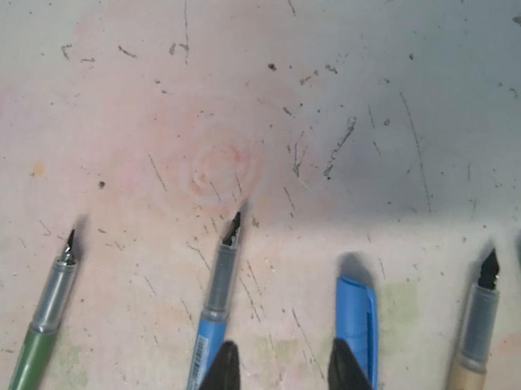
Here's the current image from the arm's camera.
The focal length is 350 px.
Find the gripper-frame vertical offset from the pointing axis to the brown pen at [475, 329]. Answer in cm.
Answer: 3.4 down
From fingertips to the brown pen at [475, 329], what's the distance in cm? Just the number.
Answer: 9.3
